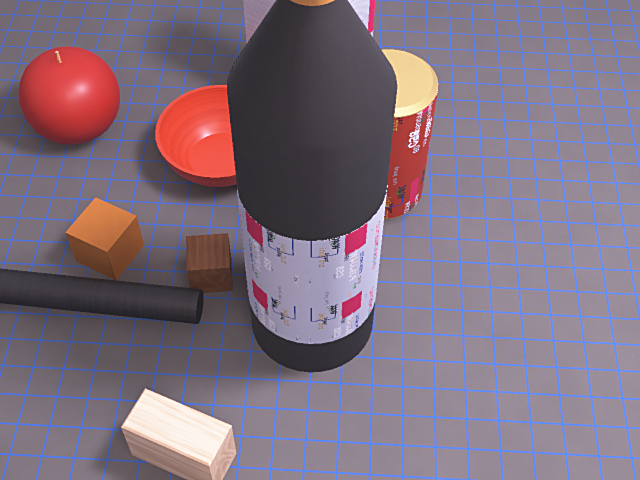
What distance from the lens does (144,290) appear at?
63.9cm

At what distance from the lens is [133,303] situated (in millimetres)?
636

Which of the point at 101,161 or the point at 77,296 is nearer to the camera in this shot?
the point at 77,296

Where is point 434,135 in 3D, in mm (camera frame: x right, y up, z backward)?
(96, 88, -762)

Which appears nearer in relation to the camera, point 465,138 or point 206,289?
point 206,289

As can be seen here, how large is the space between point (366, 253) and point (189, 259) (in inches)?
6.43

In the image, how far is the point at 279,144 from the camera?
1.459 feet

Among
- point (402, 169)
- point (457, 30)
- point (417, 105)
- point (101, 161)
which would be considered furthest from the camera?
point (457, 30)

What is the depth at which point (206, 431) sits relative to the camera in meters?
0.56

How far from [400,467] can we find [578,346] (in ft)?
0.52

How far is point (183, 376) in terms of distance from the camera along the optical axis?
0.63 m

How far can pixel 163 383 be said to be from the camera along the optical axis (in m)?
0.62

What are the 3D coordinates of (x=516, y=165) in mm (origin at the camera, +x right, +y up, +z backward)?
(161, 61, -743)

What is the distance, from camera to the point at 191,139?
74.8 cm

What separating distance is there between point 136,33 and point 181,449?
1.427 ft

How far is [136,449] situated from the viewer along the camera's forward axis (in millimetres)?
579

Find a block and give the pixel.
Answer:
[179, 438]

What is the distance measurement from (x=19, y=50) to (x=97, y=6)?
0.09 metres
